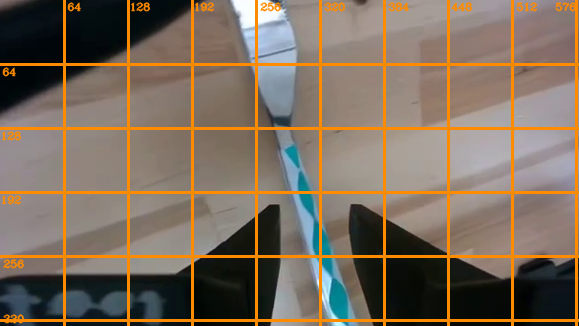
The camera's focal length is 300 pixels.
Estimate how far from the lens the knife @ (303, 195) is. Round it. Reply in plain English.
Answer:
The knife @ (303, 195) sits about 12 centimetres away.
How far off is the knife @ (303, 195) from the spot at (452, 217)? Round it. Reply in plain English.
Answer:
Looks like 9 centimetres.
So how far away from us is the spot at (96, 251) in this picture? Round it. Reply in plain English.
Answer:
The depth is 11 centimetres.
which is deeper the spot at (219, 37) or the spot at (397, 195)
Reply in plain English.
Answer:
Farther: the spot at (397, 195)
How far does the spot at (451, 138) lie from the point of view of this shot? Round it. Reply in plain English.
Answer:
14 centimetres from the camera.
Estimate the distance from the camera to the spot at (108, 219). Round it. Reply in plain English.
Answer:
11 centimetres from the camera.
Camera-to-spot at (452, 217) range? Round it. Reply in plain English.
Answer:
The depth is 16 centimetres.
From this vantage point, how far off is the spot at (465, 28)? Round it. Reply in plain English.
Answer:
Its depth is about 12 centimetres.
